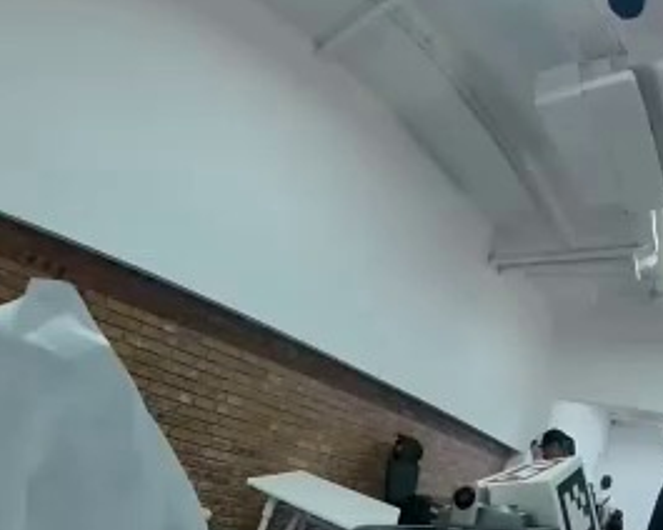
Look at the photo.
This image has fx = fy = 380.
> Tell me how far into the scene the point at (98, 126) sits, measured from the camera. Round it. Tell me briefly.
It's about 1.3 m away.
> does the point at (106, 63) sit further than 0.6 m away from the lens
Reply YES or NO.
YES.
> Quick check: how far is the point at (186, 376) from the sheet at (33, 458)? Round it. Tell me briefly.
It comes to 1.7 m.
> What's the z-distance of the point at (186, 376) from the camera? Round it. Tell me briefly.
Roughly 1.6 m.
> Which is nearer to the camera, would you say: the point at (196, 143) or the point at (396, 501)? Tell me briefly.
The point at (196, 143) sits closer.
